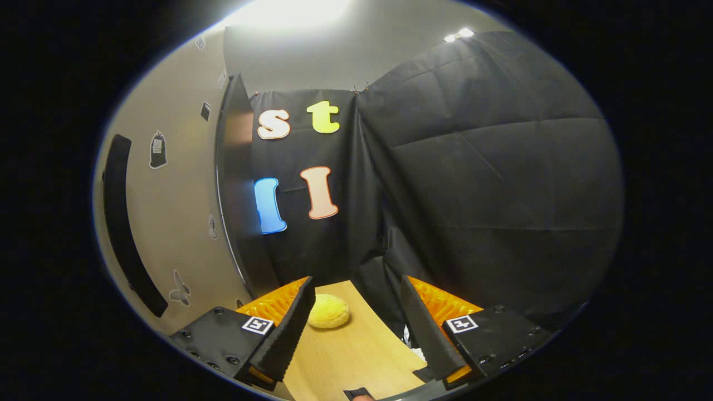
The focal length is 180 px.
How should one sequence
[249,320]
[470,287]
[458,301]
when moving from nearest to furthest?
[249,320] → [458,301] → [470,287]

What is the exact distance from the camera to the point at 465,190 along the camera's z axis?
1.682 ft

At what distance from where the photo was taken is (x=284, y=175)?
2.850 ft

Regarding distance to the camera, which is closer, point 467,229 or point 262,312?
point 262,312

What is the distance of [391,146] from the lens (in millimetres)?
784

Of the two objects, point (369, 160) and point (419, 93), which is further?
point (369, 160)

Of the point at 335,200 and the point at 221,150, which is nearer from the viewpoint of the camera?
the point at 221,150

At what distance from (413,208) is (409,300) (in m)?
0.686

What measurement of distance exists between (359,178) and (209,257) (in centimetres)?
88.6

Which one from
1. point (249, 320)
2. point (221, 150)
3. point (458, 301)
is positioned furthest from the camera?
point (221, 150)

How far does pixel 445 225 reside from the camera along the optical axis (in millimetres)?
604

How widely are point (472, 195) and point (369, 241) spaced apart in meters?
0.642

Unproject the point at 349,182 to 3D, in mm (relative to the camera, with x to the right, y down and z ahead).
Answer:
(-47, -145, 1015)

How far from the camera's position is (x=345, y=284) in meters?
0.785

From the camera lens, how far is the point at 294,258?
2.912 feet

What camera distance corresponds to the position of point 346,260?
3.304 feet

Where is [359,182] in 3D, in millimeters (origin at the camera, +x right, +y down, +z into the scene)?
(8, -141, 1011)

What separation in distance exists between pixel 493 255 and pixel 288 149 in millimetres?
1079

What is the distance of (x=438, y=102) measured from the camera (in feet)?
1.758

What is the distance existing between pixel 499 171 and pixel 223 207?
2.372ft

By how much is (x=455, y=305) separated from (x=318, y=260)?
0.942 meters

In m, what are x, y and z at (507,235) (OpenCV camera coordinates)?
(0.463, 0.110, 0.397)

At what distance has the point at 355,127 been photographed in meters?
1.033
